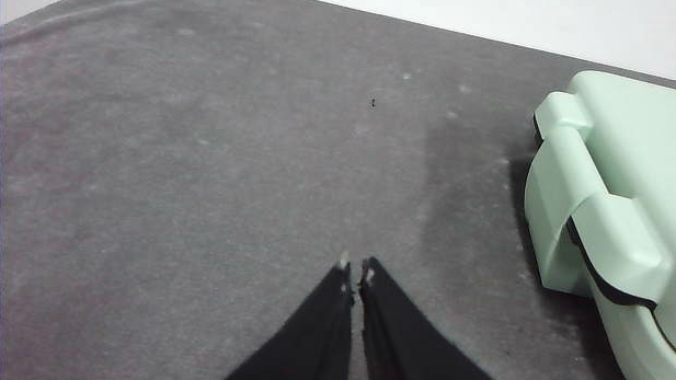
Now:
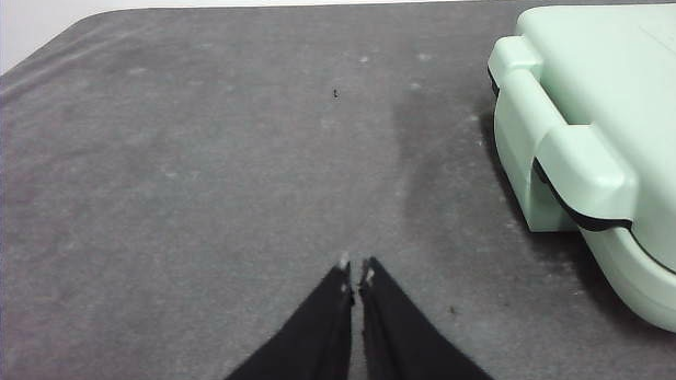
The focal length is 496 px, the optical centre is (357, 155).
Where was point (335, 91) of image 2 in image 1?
[374, 100]
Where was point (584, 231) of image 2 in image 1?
[602, 301]
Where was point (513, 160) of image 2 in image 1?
[542, 213]
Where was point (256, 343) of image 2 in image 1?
[259, 328]
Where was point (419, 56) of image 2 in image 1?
[459, 87]
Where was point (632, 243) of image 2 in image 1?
[652, 324]
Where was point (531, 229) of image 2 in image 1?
[544, 285]
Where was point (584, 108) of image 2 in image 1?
[629, 182]
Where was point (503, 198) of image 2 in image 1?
[520, 247]
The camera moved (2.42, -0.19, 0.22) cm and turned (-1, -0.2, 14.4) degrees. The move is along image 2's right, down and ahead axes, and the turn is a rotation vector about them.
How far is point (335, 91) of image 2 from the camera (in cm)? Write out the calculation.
Same point in image 1: (374, 100)
Lens distortion: small
Without the rotation = (374, 100) rotated by (1, 0.2, -14.4) degrees = (360, 89)
Parallax in x = 360 - 335 = 25 px
Pixels from centre = 360 - 357 = 3 px
Depth = (focal length * move right - pixels from centre * move ahead) / parallax = (496 * 2.42 - 3 * 0.22) / 25 = (1200.32 - 0.66) / 25 = 1199.66 / 25 = 48.0 cm
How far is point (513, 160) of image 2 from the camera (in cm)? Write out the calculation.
Same point in image 1: (542, 213)
Lens distortion: small
Without the rotation = (542, 213) rotated by (1, 0.2, -14.4) degrees = (551, 156)
Parallax in x = 551 - 513 = 38 px
Pixels from centre = 551 - 357 = 194 px
Depth = (focal length * move right - pixels from centre * move ahead) / parallax = (496 * 2.42 - 194 * 0.22) / 38 = (1200.32 - 42.68) / 38 = 1157.64 / 38 = 30.5 cm
